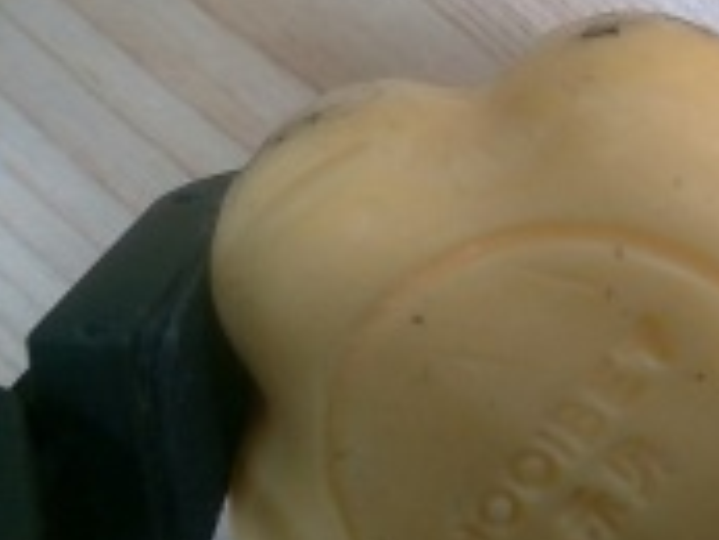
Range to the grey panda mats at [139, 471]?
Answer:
I'd need a view that shows the grey panda mats, and this one doesn't.
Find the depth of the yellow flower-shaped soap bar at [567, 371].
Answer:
It's 6.0 centimetres away.
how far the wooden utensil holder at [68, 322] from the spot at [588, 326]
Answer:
I don't see a wooden utensil holder.
